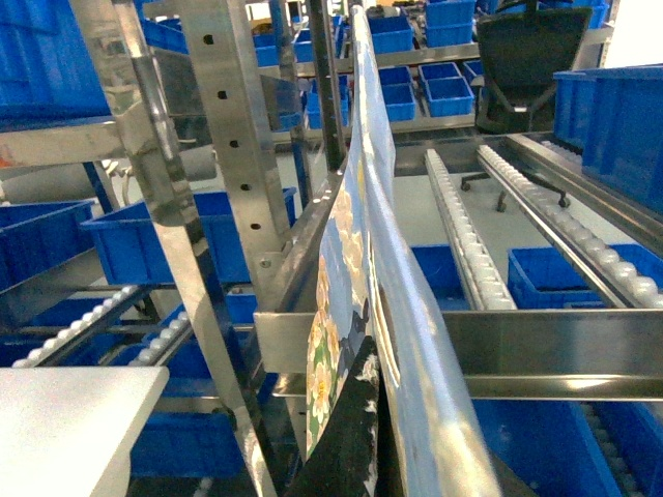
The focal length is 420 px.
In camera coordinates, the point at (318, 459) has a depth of 6 centimeters.
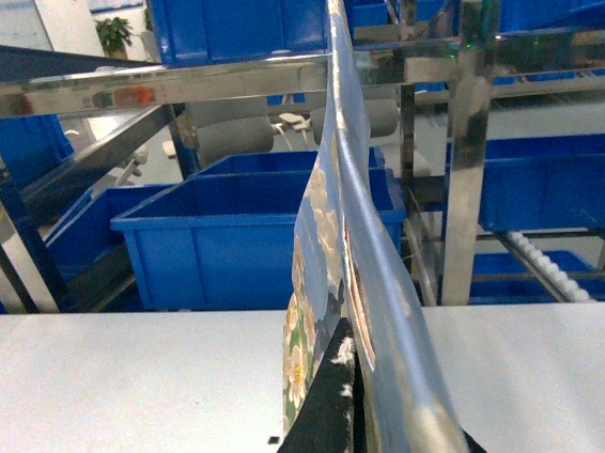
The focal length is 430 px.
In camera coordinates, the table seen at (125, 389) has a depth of 55 centimeters.
